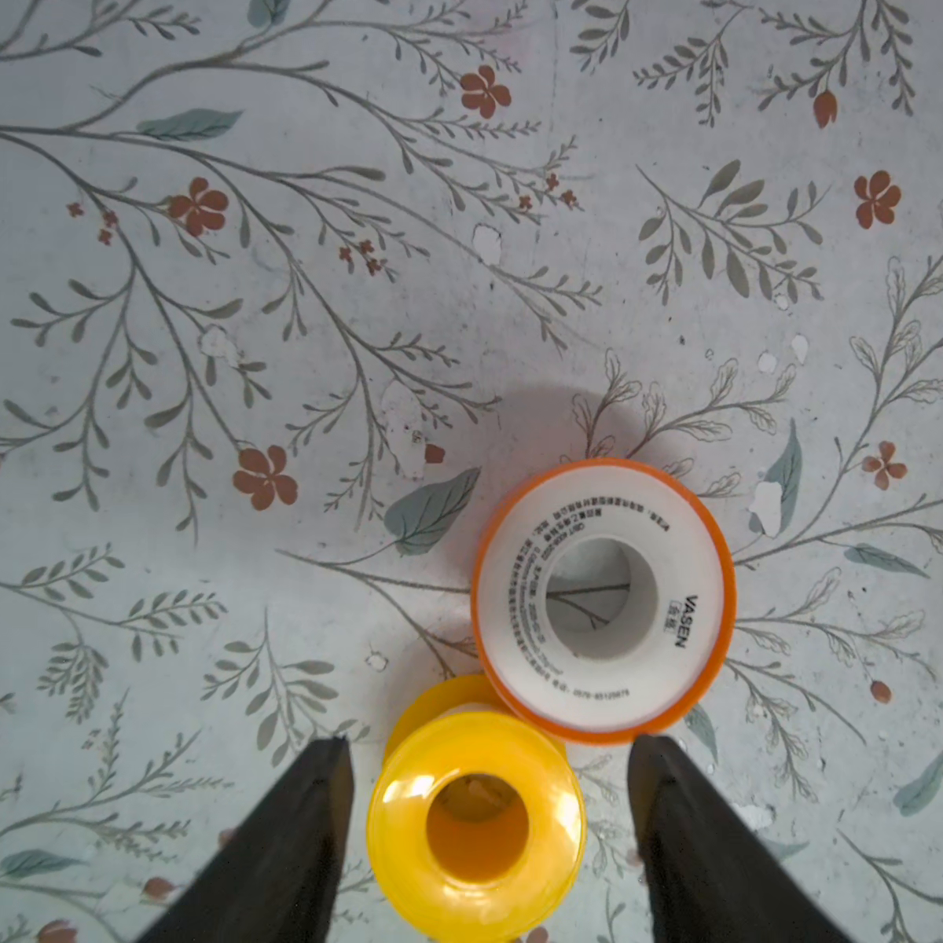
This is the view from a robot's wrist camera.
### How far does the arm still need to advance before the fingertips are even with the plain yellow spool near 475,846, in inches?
1.0 inches

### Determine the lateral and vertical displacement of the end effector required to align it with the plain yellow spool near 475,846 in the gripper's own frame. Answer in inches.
left by 0.3 inches; down by 2.6 inches

